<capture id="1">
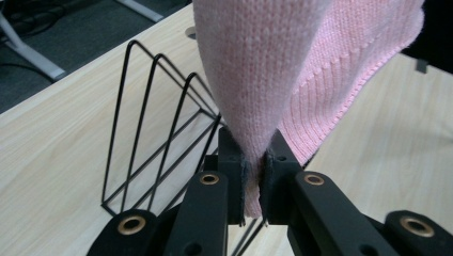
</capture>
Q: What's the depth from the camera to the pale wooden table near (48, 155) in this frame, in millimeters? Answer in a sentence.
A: It's 310 mm away.
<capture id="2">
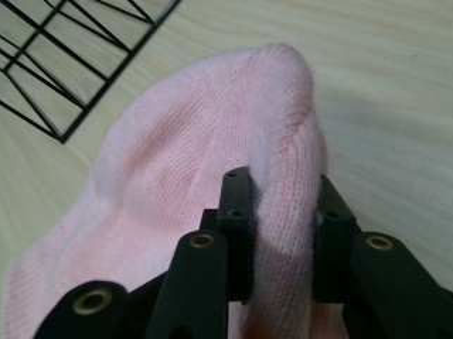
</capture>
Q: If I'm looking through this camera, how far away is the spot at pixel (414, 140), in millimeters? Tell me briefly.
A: 137 mm from the camera.
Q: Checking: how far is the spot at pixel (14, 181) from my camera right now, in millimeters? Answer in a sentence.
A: It's about 275 mm away.
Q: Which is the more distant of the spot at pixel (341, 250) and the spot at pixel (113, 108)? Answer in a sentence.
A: The spot at pixel (113, 108) is the farther one.
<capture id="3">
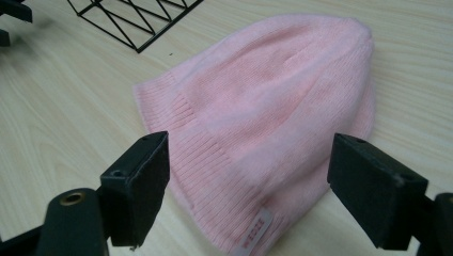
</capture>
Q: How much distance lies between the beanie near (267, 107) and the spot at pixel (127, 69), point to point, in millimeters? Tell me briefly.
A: 198 mm
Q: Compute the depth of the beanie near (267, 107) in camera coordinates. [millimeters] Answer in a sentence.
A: Its depth is about 184 mm.
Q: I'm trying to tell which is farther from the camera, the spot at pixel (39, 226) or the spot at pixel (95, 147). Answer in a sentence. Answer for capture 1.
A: The spot at pixel (95, 147) is further.
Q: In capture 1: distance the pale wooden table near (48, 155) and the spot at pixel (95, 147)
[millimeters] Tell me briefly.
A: Just about 59 mm.
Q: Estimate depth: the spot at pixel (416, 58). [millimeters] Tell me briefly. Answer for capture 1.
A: 520 mm.
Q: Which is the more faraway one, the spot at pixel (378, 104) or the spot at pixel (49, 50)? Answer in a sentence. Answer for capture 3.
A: The spot at pixel (49, 50) is the farther one.
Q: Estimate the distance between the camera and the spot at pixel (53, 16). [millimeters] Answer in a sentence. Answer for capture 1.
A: I'd say 1617 mm.
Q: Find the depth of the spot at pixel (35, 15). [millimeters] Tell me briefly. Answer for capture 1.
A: Estimated at 1594 mm.
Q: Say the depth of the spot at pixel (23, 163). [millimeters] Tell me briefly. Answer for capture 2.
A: 280 mm, roughly.
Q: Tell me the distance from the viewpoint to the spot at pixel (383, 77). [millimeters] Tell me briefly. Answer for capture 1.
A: Estimated at 470 mm.
